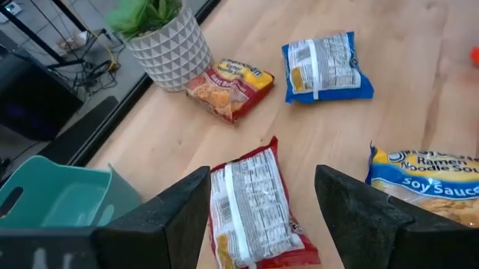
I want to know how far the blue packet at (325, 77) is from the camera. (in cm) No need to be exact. 33
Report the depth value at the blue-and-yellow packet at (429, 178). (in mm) 221
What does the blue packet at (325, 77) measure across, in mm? 101
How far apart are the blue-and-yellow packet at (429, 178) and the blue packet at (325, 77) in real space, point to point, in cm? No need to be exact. 17
